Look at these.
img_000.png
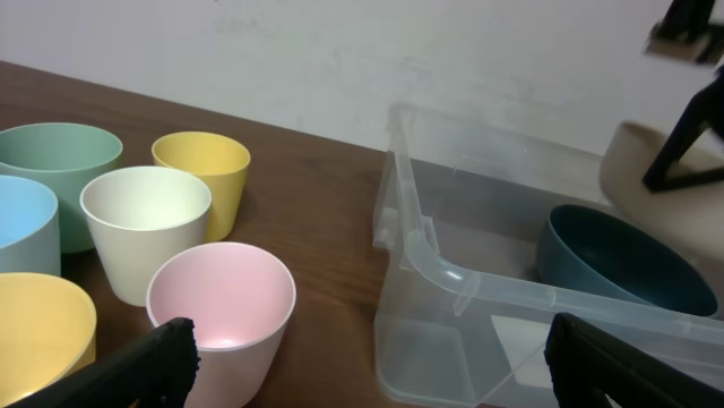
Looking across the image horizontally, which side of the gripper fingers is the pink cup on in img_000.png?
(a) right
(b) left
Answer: b
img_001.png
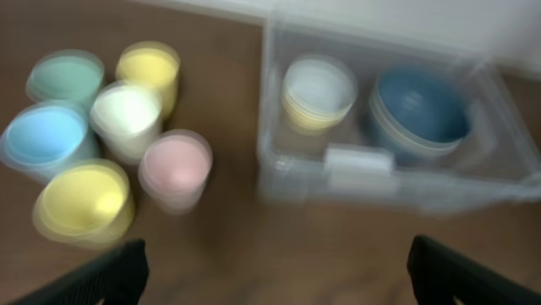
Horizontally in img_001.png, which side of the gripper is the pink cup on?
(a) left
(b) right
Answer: a
